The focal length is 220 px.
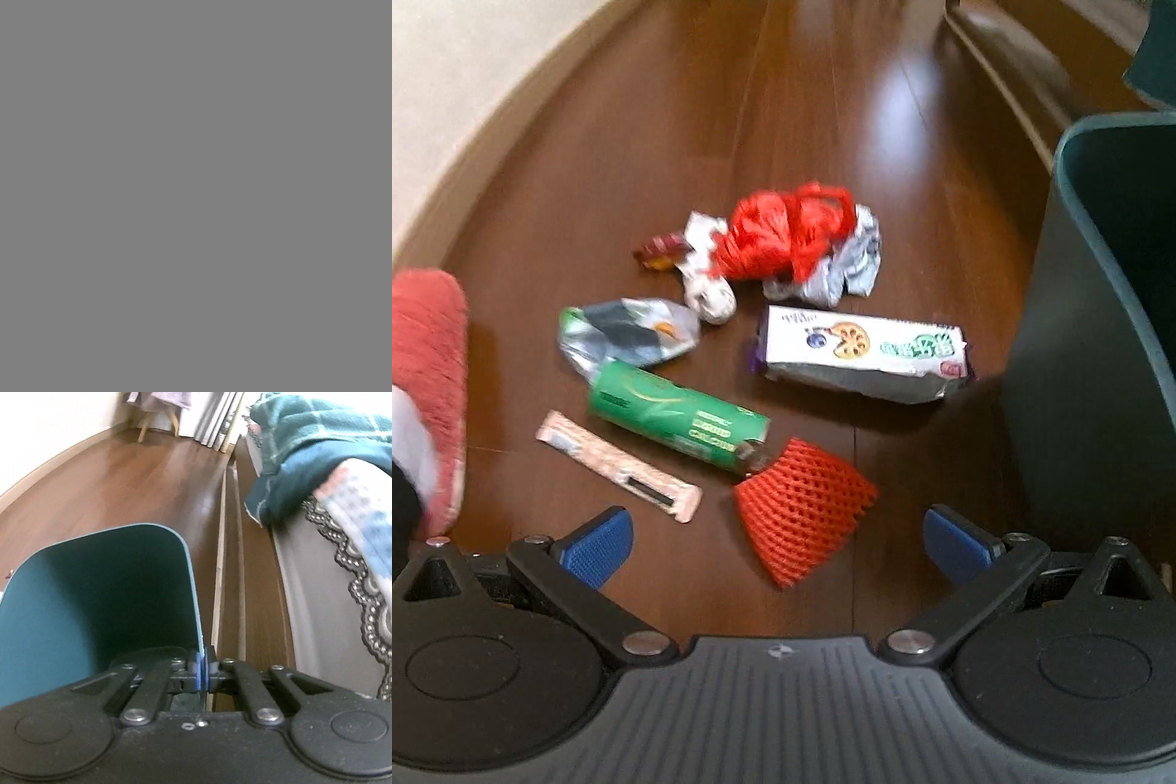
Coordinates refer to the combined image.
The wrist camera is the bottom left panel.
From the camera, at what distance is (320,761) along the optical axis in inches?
1.28

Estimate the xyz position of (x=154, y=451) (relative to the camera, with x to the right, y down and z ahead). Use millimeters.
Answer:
(-244, -787, 1123)

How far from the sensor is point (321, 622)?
0.207 m

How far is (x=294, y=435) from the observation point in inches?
11.13

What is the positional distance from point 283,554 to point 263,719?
0.307 metres

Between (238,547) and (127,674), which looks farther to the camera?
(238,547)

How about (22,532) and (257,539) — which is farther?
(22,532)

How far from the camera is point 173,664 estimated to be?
0.100 meters

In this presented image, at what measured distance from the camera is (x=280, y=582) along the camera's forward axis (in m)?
0.292

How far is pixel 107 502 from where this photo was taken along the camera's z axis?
0.727 meters

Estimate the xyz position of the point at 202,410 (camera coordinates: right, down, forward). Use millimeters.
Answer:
(30, -1236, 1218)

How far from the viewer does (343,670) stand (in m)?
0.154

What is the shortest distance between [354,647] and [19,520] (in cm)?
88.4

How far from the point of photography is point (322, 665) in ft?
0.611

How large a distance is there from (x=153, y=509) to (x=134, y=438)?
876 mm

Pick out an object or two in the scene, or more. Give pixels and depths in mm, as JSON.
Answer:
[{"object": "teal blanket", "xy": [343, 452], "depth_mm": 204}]

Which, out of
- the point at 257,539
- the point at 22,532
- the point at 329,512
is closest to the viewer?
the point at 329,512

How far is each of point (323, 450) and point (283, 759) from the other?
33.1cm
